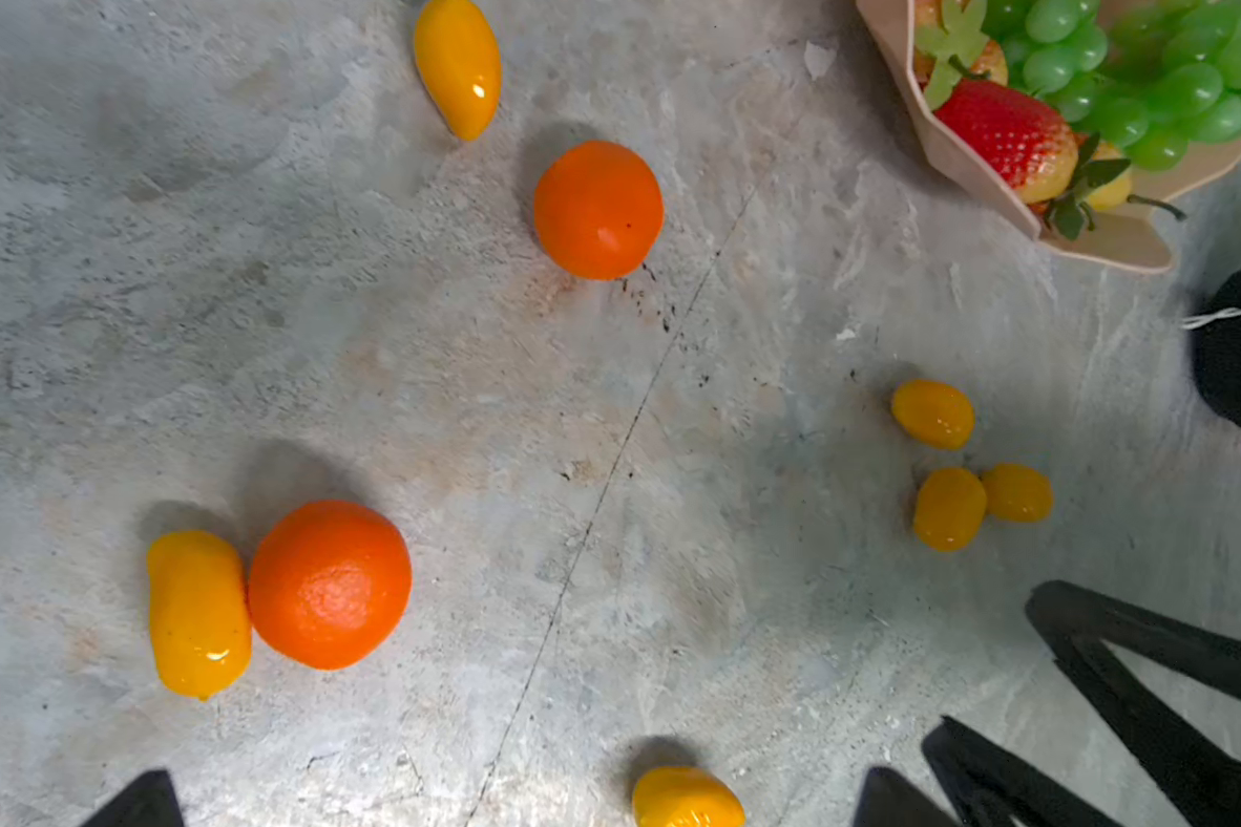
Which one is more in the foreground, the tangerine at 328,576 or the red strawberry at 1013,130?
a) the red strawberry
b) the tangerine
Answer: b) the tangerine
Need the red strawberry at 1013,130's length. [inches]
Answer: 2in.
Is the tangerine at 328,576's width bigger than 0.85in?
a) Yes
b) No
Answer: a) Yes
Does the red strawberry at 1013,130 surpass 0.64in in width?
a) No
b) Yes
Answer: b) Yes
